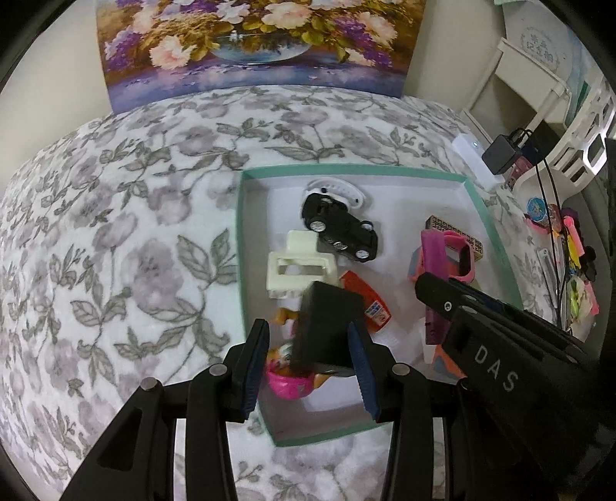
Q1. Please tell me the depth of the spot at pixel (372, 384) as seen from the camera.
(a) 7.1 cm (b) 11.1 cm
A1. a

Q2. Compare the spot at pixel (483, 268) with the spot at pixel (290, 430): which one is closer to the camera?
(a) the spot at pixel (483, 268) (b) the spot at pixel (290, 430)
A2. b

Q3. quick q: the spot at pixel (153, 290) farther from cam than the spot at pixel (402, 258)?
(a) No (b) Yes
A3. a

